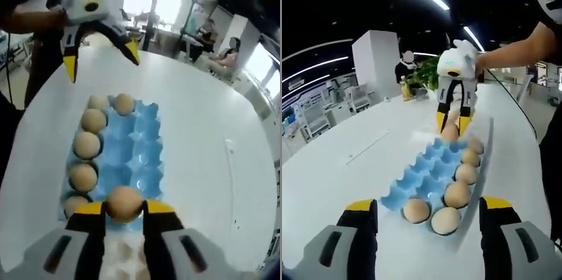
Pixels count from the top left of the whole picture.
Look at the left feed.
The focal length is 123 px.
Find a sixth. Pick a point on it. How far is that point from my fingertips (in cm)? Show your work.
Where the fingertips would meet: pixel (134, 193), depth ≈ 12.8 cm
Sixth: pixel (123, 104), depth ≈ 22.0 cm
Forward = object depth − fingertip depth = 22.0 − 12.8 = 9.2 cm
Right of the fingertips ≈ -1.3 cm
Down from the fingertips ≈ -12.9 cm
Straight-line distance = √(forward² + right² + down²) = √(9.2² + (-1.3)² + (-12.9)²) = 15.9 cm
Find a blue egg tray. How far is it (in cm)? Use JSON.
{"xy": [143, 153], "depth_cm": 20.3}
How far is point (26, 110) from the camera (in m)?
0.24
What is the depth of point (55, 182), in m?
0.18
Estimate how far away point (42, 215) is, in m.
0.15
